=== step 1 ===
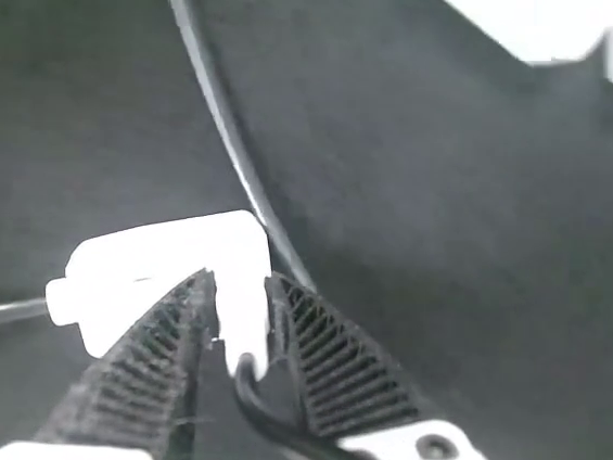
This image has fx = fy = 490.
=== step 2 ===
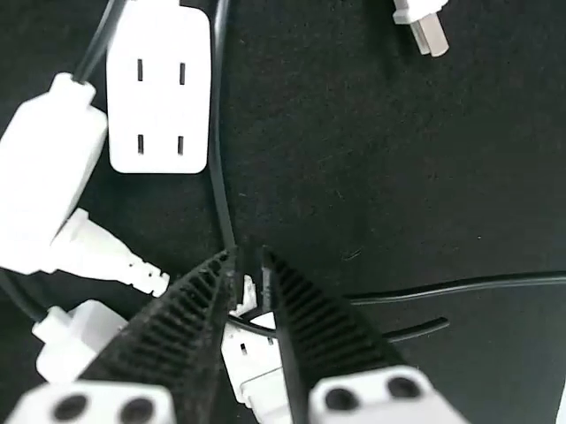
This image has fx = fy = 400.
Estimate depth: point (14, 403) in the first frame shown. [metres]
0.166
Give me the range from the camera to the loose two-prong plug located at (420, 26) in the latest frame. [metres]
0.151
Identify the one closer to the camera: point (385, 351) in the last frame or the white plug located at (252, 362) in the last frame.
point (385, 351) in the last frame
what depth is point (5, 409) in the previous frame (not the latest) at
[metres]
0.166
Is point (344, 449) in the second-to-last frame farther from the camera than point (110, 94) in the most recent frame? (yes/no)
no
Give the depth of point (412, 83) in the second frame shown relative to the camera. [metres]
0.171
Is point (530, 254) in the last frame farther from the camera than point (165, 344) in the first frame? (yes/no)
yes
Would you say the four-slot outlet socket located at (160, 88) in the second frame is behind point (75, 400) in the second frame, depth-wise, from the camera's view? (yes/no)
yes
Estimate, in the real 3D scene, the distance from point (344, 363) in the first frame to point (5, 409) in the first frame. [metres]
0.135
